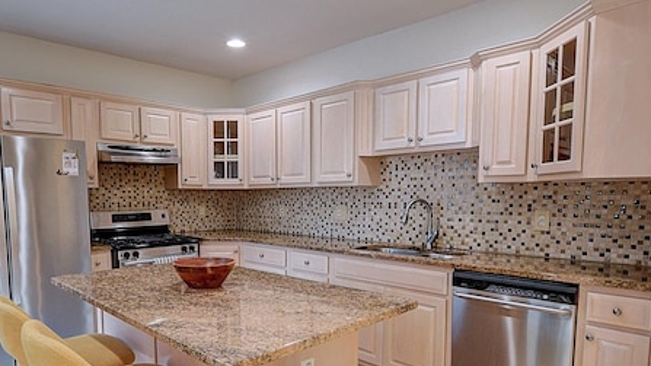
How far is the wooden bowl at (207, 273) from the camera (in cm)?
184.3
